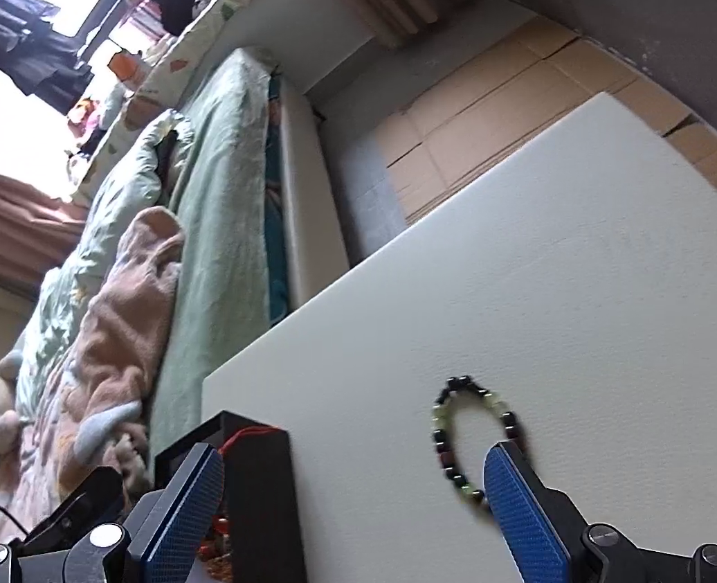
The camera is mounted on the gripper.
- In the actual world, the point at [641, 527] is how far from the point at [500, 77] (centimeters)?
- Approx. 114.9 cm.
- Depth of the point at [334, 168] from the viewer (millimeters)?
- Approx. 1354 mm.
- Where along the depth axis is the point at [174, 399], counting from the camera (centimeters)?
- Approx. 44.2 cm.
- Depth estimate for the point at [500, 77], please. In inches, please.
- Approx. 39.9 in.
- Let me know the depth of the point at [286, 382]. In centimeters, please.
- Approx. 32.2 cm.
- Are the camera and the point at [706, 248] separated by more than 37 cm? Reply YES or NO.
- NO.
